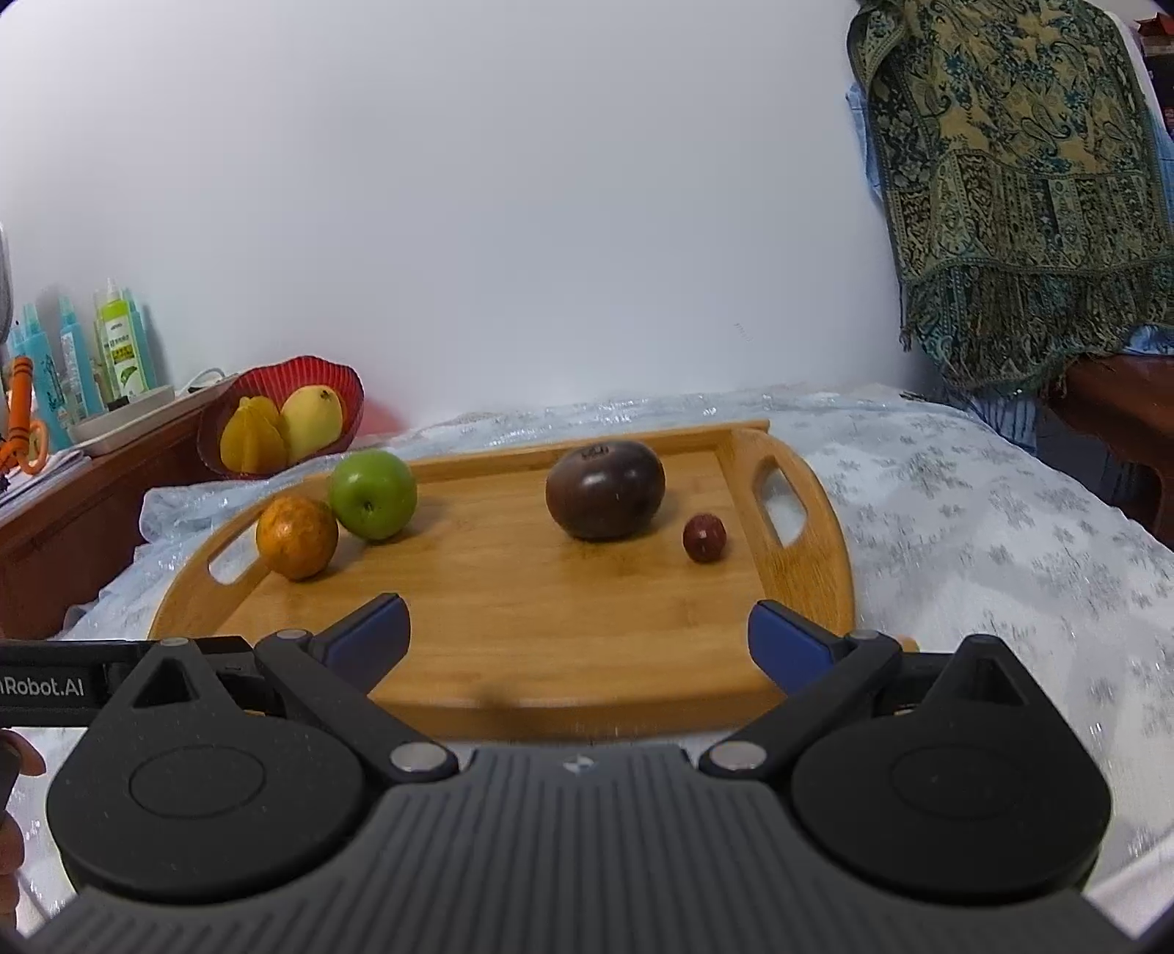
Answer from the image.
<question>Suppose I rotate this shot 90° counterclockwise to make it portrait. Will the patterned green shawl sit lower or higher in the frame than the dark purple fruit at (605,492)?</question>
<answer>higher</answer>
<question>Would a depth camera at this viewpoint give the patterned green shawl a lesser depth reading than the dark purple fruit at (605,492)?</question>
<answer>no</answer>
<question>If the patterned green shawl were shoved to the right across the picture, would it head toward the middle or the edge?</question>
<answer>the edge</answer>
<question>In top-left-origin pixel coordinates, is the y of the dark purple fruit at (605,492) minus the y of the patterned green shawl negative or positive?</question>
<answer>positive</answer>
